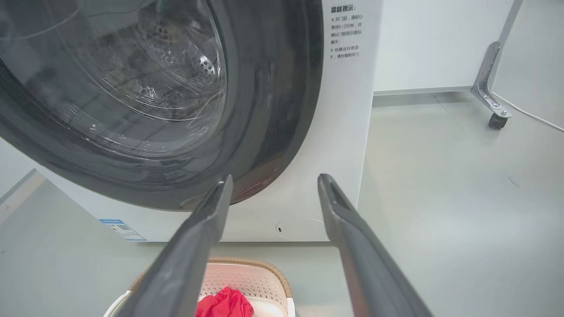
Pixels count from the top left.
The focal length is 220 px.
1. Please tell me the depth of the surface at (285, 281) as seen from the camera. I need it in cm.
32.7
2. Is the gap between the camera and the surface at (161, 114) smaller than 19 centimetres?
no
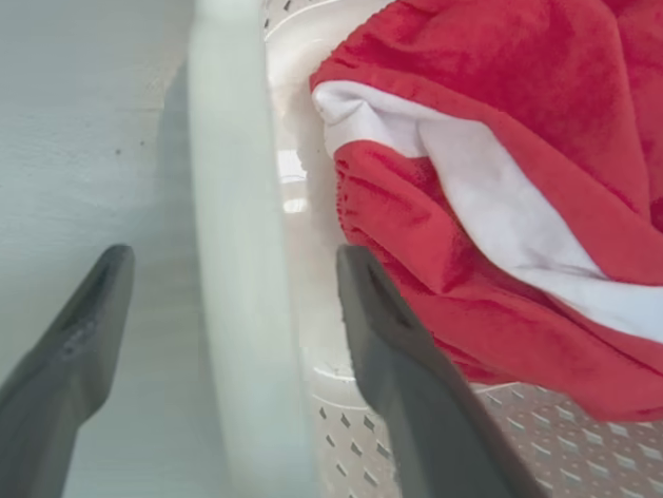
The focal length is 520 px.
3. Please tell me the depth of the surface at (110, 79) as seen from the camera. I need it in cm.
19.0
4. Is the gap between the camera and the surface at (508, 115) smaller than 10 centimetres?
no
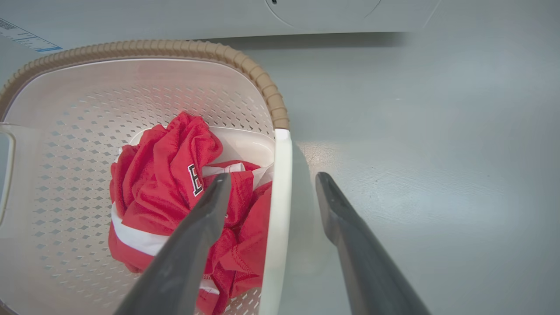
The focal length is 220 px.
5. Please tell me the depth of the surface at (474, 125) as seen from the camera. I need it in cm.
23.1
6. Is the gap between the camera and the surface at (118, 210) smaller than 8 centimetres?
no
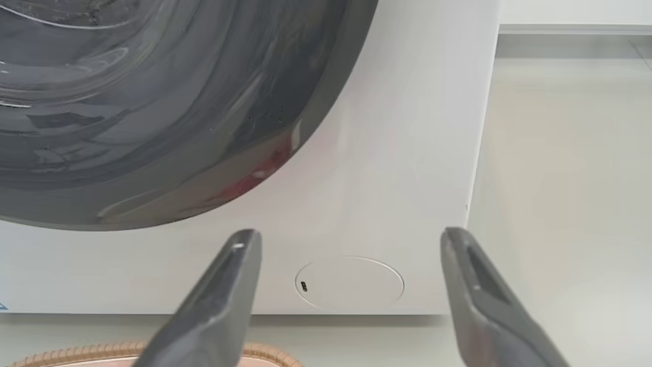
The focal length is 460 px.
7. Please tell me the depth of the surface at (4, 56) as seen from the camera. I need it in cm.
32.4
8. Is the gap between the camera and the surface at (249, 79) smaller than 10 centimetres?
no
